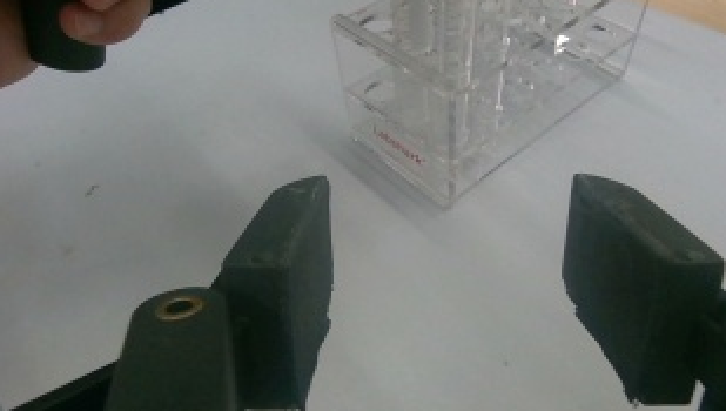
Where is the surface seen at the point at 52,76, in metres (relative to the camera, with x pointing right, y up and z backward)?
(-0.208, 0.087, -0.367)

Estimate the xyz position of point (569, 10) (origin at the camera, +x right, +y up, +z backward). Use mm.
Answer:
(97, 92, -233)

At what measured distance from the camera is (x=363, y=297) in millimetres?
226

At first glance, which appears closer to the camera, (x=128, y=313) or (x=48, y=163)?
(x=128, y=313)

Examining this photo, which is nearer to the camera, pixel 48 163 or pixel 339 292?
pixel 339 292

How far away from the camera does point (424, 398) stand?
0.633 feet

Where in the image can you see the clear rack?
(468, 116)

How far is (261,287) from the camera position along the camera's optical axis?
7.6 centimetres

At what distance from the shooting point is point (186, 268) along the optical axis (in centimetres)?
24.7

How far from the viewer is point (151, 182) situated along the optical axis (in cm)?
28.9

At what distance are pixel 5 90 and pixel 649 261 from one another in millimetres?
407

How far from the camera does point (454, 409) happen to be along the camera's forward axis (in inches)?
7.41

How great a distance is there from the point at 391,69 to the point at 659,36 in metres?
0.221

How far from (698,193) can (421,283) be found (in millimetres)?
148

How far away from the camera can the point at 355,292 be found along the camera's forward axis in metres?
0.228

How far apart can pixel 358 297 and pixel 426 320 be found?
3.2cm

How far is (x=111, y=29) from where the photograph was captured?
19.3 cm

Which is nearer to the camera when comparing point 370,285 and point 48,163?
point 370,285
